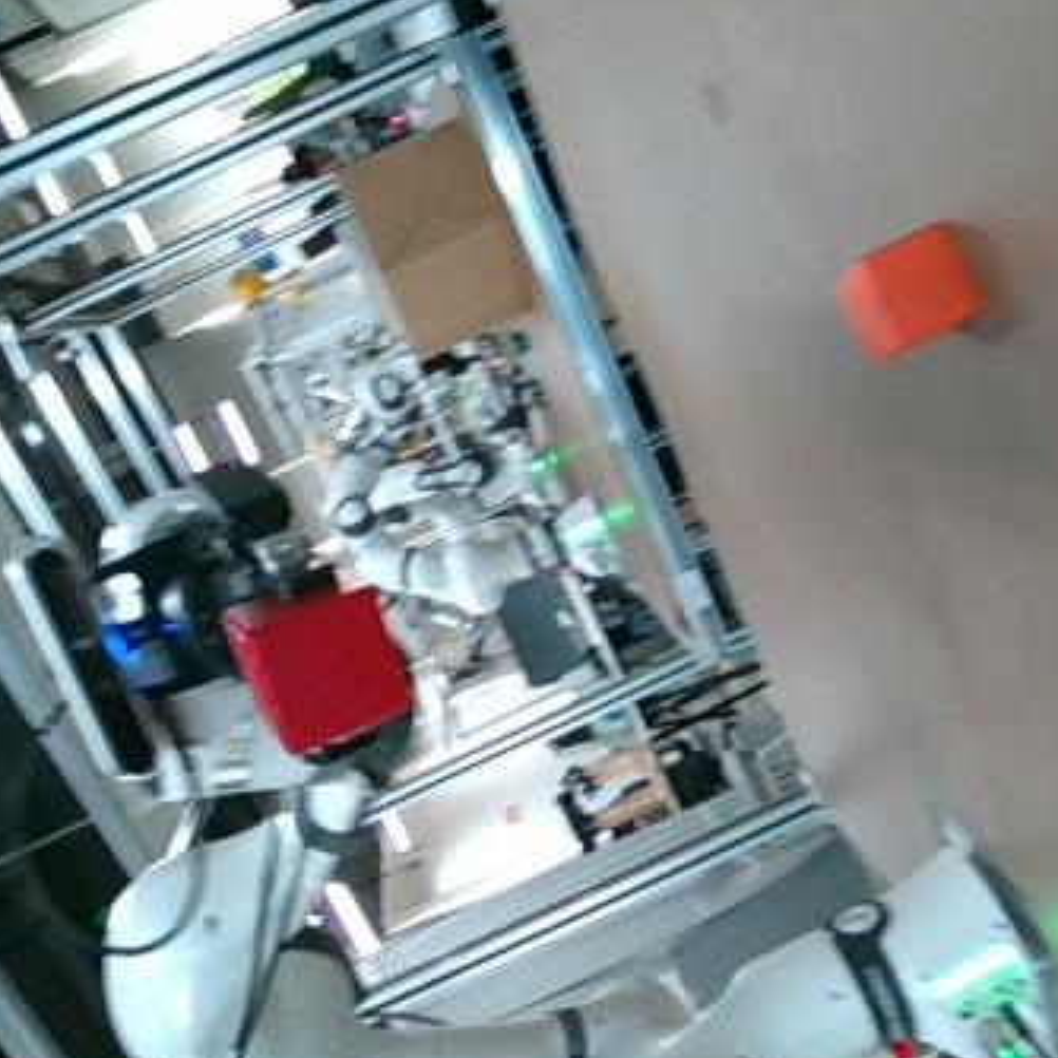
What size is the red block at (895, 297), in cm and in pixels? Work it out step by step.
True span ≈ 6.4 cm
Edge pixels: (848, 320), (965, 265)
Span in the image = √((965 − 848)² + (320 − 265)²) = 129 px
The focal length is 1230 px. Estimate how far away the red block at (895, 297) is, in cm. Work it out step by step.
Depth = focal length × true span / span in the image = 1230 × 6.4 / 129 = 61.0 cm
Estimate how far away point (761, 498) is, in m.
1.277
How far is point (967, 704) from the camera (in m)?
0.925
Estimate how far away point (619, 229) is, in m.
1.366
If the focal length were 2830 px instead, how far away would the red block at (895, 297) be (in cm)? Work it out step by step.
Depth = focal length × true span / span in the image = 2830 × 6.4 / 129 = 140.4 cm
